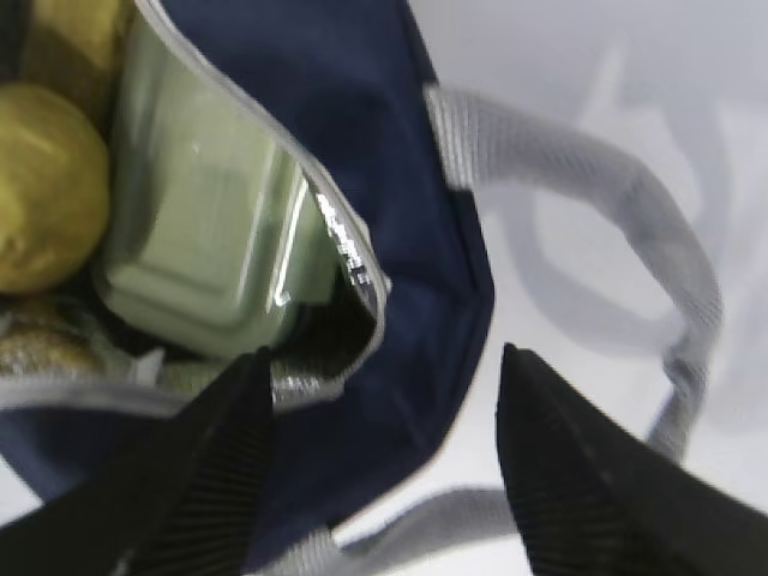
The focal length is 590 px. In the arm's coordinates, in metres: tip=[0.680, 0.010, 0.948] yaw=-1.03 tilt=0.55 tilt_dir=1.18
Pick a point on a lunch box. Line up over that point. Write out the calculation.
Lunch box: pixel (203, 239)
Spot straight below the gripper: (414, 370)
Error right in the picture ≈ -0.091 m
Error up in the picture ≈ 0.036 m
Picture right, in the arm's axes = (cos(yaw), sin(yaw)) = (cos(-1.03), sin(-1.03)) = (0.515, -0.857)
Picture up, in the arm's axes = (-sin(yaw), cos(yaw)) = (0.857, 0.515)
Move = error right × picture right + error up × picture up = -0.091 × (0.515, -0.857) + 0.036 × (0.857, 0.515) = (-0.016, 0.097) m
New position = tip + move = (0.680, 0.010) + (-0.016, 0.097) = (0.664, 0.107) m
Length of the move = √((-0.016)² + 0.097²) = 0.098 m
Lined up to begin with (within 0.02 m)? 0.098 ≥ 0.02, so no
